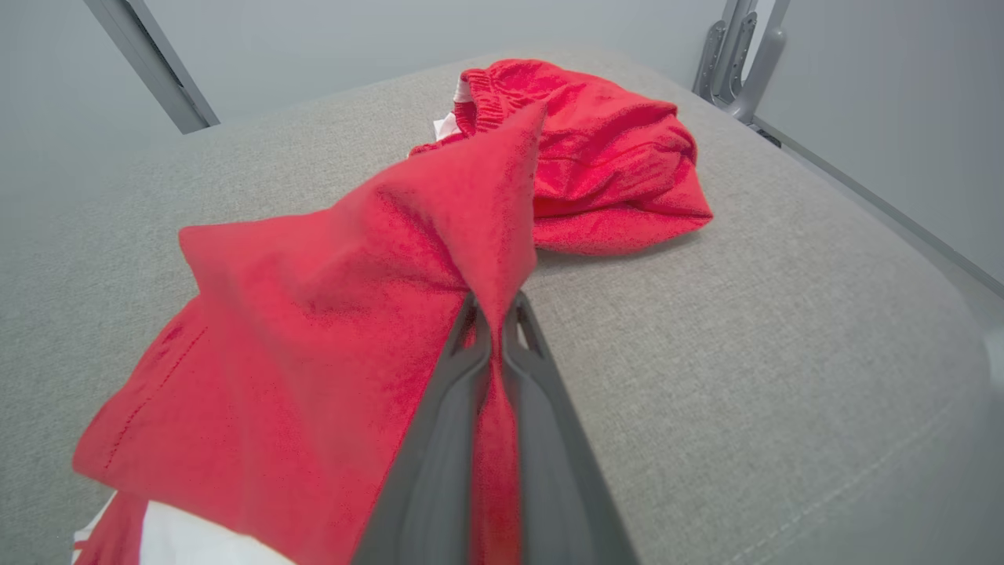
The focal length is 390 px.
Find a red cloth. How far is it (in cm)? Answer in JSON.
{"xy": [245, 432], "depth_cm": 15.1}
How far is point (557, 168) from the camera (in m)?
0.195
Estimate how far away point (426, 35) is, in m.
0.636
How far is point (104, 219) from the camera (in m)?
0.276
